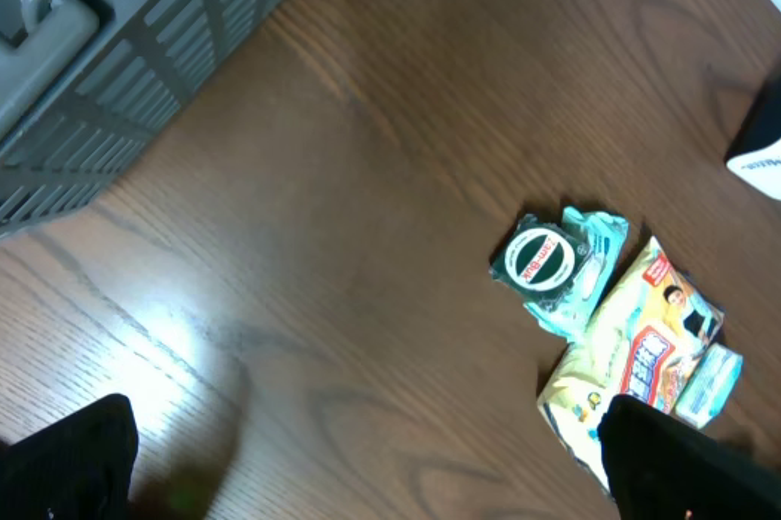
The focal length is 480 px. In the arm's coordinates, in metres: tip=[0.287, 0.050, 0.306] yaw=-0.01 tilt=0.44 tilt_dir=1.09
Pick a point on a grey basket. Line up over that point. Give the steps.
Grey basket: pixel (61, 80)
Spot straight below the gripper: (283, 268)
Error right in the image ~ -0.071 m
Error up in the image ~ 0.077 m
Image right, in the arm's axes = (cos(yaw), sin(yaw)) = (cos(-0.01), sin(-0.01)) = (1.000, -0.010)
Image up, in the arm's axes = (-sin(yaw), cos(yaw)) = (0.010, 1.000)
Move = error right * image right + error up * image up = -0.071 * (1.000, -0.010) + 0.077 * (0.010, 1.000) = (-0.070, 0.078) m
New position = tip + move = (0.287, 0.050) + (-0.070, 0.078) = (0.217, 0.128) m
Length of the move = sqrt((-0.070)**2 + 0.078**2) = 0.105 m
Already lined up (within 0.02 m)? 0.105 >= 0.02, so no
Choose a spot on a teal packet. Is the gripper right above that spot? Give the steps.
Teal packet: pixel (596, 228)
Spot straight below the gripper: (283, 268)
Error right in the image ~ 0.268 m
Error up in the image ~ 0.037 m
Image right, in the arm's axes = (cos(yaw), sin(yaw)) = (cos(-0.01), sin(-0.01)) = (1.000, -0.010)
Image up, in the arm's axes = (-sin(yaw), cos(yaw)) = (0.010, 1.000)
Move = error right * image right + error up * image up = 0.268 * (1.000, -0.010) + 0.037 * (0.010, 1.000) = (0.268, 0.034) m
New position = tip + move = (0.287, 0.050) + (0.268, 0.034) = (0.555, 0.084) m
Length of the move = sqrt(0.268**2 + 0.034**2) = 0.270 m
Lined up (within 0.02 m)? 0.270 >= 0.02, so no
